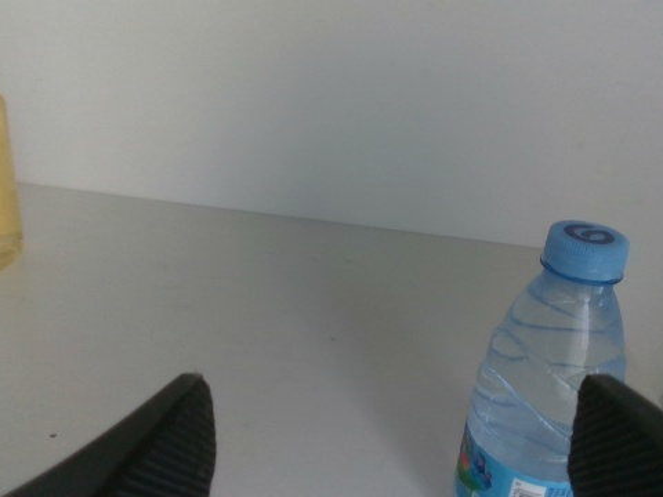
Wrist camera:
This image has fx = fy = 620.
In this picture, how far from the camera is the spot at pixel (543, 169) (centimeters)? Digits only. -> 60.8
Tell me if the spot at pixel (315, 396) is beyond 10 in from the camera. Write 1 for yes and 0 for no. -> 1
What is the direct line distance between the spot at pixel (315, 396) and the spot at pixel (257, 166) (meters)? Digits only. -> 0.311
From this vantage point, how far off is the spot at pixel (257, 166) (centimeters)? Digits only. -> 64.2
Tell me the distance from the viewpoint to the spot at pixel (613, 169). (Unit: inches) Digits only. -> 23.6
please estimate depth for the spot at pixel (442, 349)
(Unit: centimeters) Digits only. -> 45.8
